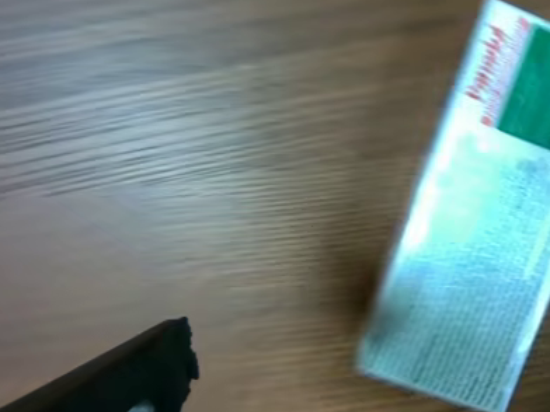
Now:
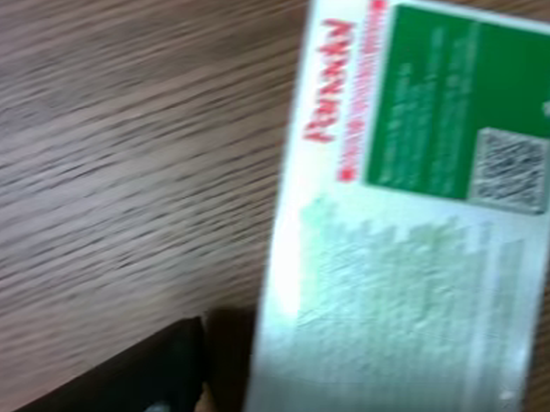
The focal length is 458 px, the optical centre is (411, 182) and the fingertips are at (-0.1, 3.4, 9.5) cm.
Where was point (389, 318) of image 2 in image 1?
[494, 210]
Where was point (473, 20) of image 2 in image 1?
out of view
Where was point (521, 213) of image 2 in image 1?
out of view
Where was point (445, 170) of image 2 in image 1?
[543, 129]
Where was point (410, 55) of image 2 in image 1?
[536, 56]
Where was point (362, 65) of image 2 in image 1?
[507, 57]
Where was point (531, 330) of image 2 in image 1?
out of view
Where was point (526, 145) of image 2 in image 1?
out of view
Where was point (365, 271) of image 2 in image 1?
[487, 180]
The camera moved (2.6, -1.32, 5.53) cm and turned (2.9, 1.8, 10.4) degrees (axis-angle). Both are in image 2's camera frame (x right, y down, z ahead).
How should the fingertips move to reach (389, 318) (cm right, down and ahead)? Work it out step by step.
In image 1: (494, 210)
Lens distortion: small
With the camera's turn undone = (494, 210) rotated by (-2.9, -1.8, -10.4) degrees = (485, 219)
Disparity in y = 219 - 318 = -99 px
Pixels from centre = 219 - 182 = 37 px
Depth = (focal length * move down - pixels from centre * move ahead) / disparity = (458 * (-1.32) - 37 * 5.53) / (-99) = (-604.56 - 204.61) / (-99) = -809.17 / (-99) = 8.2 cm
Right of the camera = (x - centre x) * depth / focal length = (389 - 411) * 8.2 / 458 = -0.4 cm
Down from the camera = (y - centre y) * depth / focal length = (318 - 182) * 8.2 / 458 = 2.4 cm
From the fingertips = (right, down, depth) - fingertips = (-0.4, 2.4, 8.2) - (-0.1, 3.4, 9.5) = (-0.3, -1.0, -1.3) cm
Between the fingers? maybe
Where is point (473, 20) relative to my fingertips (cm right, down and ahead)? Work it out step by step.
In image 1: out of view, so can't triangulate
Depth ~ 8.2 cm
Right of the camera = (x - centre x) * depth / focal length = (473 - 411) * 8.2 / 458 = 1.1 cm
Down from the camera = (y - centre y) * depth / focal length = (20 - 182) * 8.2 / 458 = -2.9 cm
From the fingertips = (right, down, depth) - fingertips = (1.1, -2.9, 8.2) - (-0.1, 3.4, 9.5) = (1.2, -6.3, -1.3) cm
Between the fingers? no
